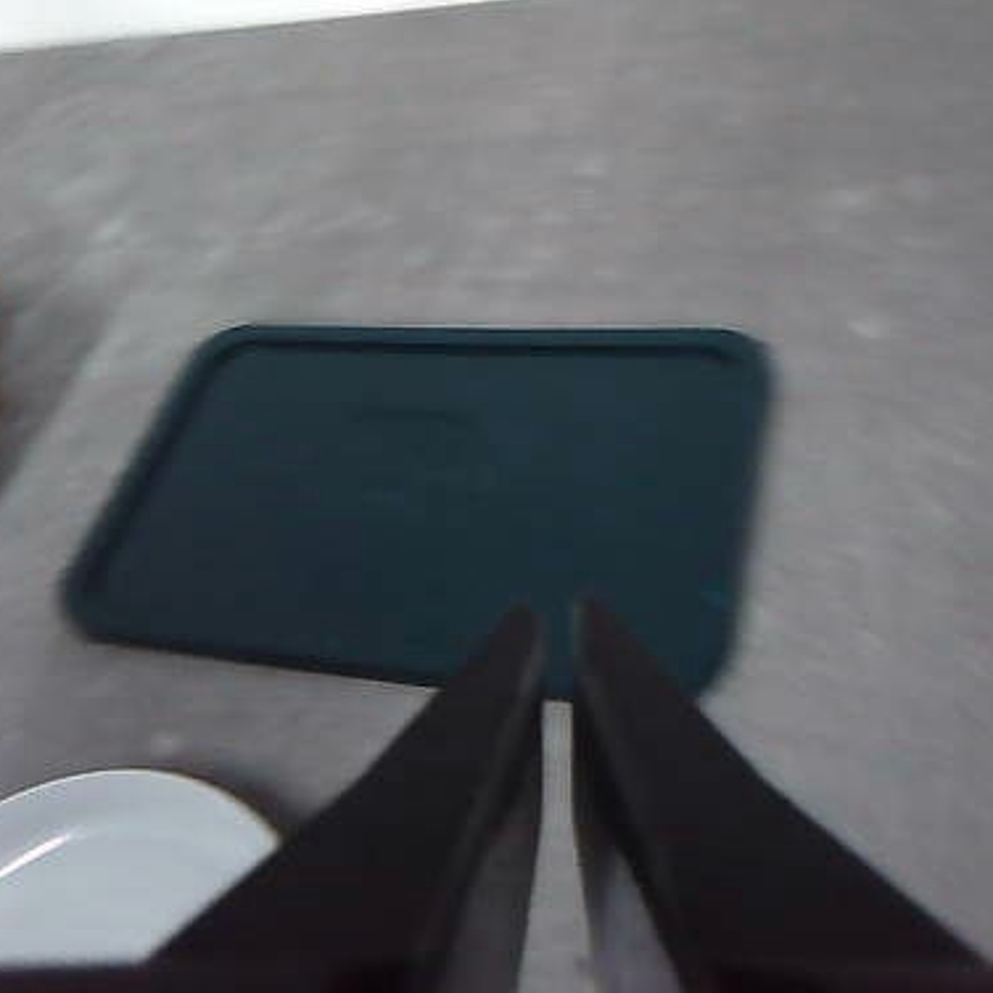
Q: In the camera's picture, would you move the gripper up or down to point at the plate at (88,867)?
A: Down.
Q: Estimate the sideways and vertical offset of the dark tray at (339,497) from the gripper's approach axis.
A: Left: 8.5 centimeters / down: 15.2 centimeters.
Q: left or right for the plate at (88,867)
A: Left.
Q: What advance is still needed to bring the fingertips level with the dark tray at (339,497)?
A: 31.8 centimeters.
